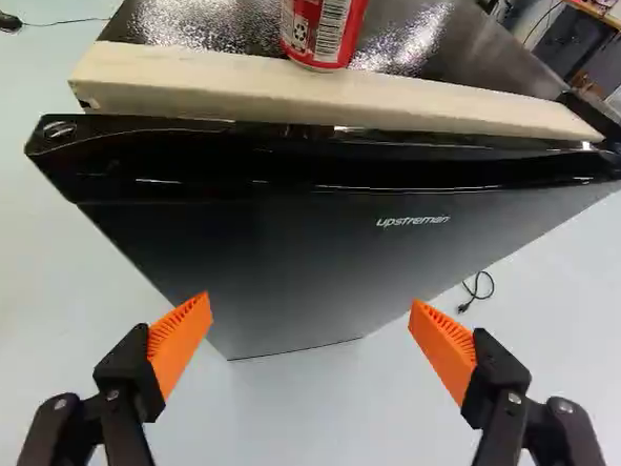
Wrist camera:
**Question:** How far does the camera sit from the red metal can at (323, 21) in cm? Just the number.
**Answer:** 17.0

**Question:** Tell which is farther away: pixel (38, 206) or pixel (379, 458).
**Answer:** pixel (38, 206)

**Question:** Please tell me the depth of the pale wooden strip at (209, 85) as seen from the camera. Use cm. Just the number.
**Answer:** 16.6

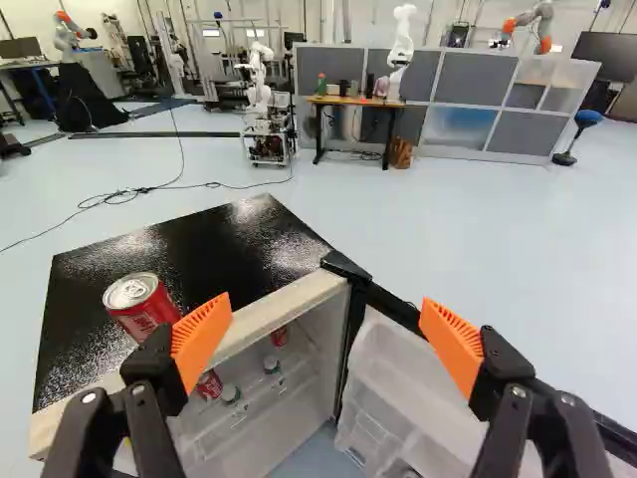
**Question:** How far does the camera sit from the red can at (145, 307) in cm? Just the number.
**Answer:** 26.6

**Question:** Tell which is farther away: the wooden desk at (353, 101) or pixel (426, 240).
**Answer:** wooden desk at (353, 101)

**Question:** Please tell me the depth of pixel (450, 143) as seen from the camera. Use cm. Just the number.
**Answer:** 331.5

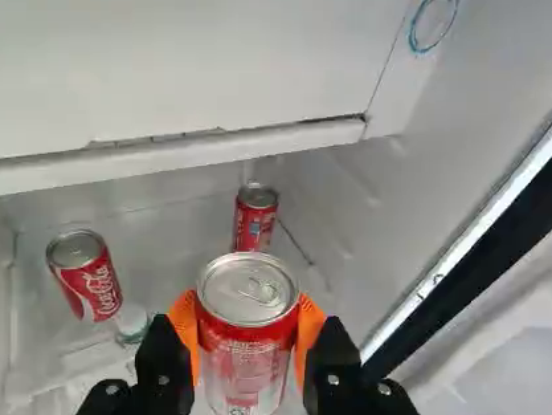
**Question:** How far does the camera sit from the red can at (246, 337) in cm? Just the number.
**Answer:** 15.6

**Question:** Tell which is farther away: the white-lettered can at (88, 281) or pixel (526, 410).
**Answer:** white-lettered can at (88, 281)

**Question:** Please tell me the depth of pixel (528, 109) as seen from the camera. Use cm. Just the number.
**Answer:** 22.7

